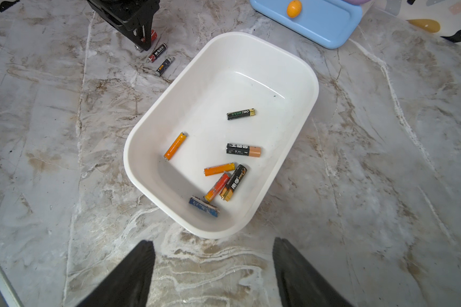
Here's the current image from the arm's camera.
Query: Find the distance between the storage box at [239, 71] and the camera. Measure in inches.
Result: 12.2 inches.
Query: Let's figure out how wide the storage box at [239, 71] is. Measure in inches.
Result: 6.5 inches.
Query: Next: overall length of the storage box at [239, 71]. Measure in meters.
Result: 0.249 meters.
